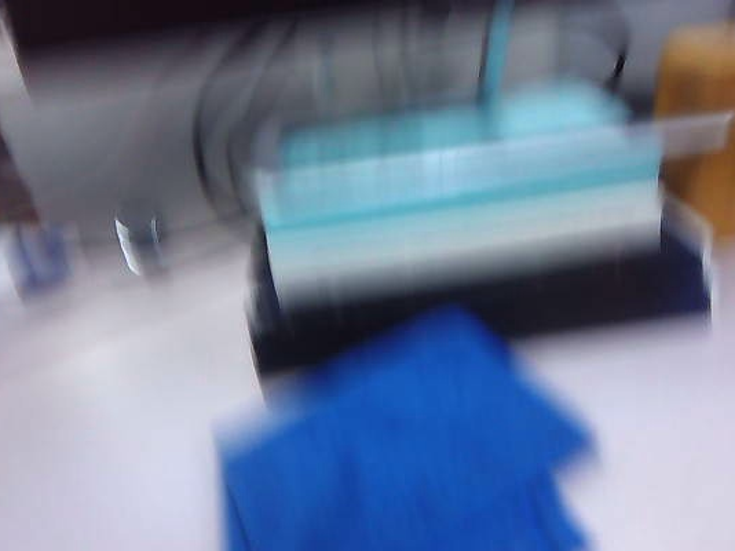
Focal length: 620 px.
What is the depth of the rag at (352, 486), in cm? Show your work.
Physical size ~ 17.3 cm
Edges: (222, 486), (558, 486)
Size in the image = 558 - 222 = 336 px
Distance = focal length * physical size / size in the image = 620 * 17.3 / 336 = 31.9 cm
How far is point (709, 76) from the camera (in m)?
0.42
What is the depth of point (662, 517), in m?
0.29
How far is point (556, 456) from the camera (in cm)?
31.7
